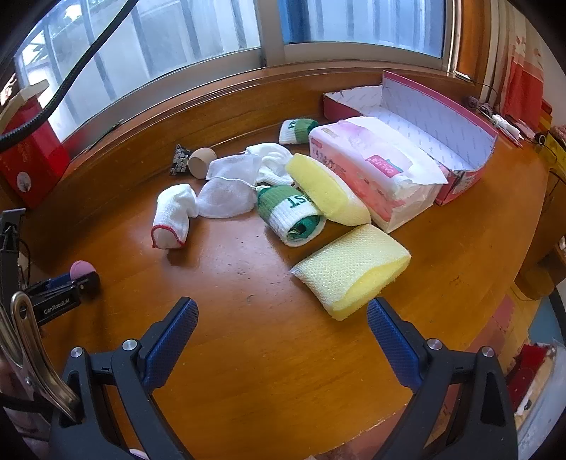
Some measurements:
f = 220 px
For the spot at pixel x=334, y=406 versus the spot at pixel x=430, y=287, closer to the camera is the spot at pixel x=334, y=406.
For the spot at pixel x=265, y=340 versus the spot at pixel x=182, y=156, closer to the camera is the spot at pixel x=265, y=340.
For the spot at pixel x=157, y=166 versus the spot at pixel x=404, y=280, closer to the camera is the spot at pixel x=404, y=280.
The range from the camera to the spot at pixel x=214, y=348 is 16cm.
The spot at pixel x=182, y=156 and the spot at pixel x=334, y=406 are 34cm apart.
